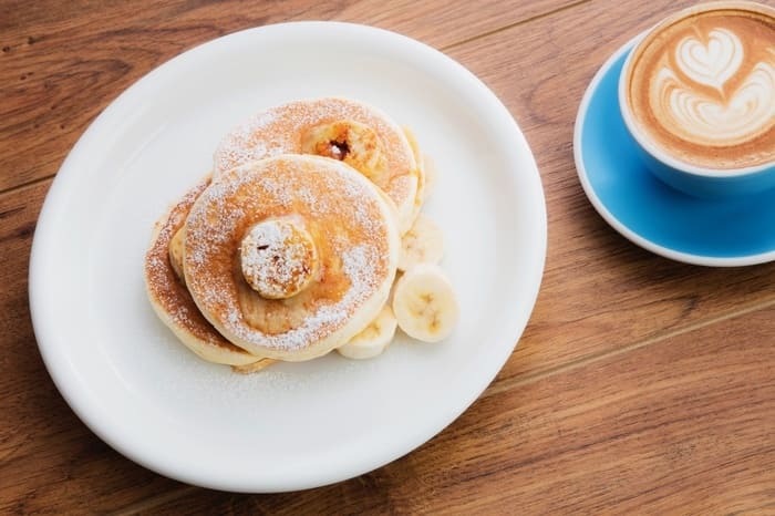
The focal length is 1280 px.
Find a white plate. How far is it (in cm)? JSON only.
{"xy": [305, 394], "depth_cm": 63.5}
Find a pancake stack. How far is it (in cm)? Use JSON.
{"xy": [302, 241], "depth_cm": 60.7}
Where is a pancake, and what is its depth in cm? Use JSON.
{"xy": [291, 255], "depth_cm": 60.4}
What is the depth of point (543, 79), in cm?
71.9
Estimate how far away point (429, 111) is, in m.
0.70
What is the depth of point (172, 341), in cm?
65.5
